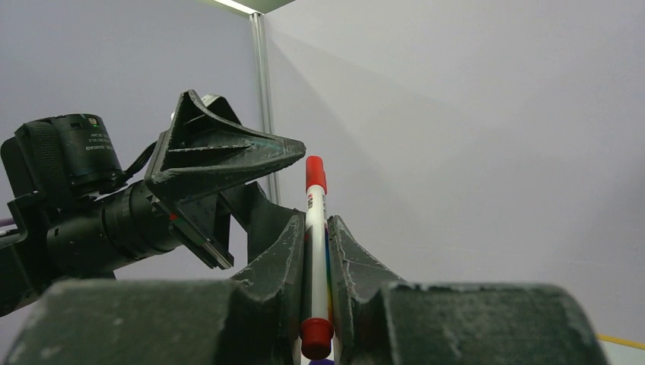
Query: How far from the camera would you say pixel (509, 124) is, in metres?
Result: Roughly 0.663 metres.
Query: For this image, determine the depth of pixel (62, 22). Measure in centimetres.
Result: Pixel (62, 22) sits about 65.0 centimetres away.
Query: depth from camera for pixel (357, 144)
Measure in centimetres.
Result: It's 88.2 centimetres away.
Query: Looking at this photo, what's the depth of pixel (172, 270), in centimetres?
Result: Maybe 82.3 centimetres.
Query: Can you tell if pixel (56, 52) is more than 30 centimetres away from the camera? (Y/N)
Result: Y
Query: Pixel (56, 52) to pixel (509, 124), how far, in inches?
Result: Looks like 36.0 inches.
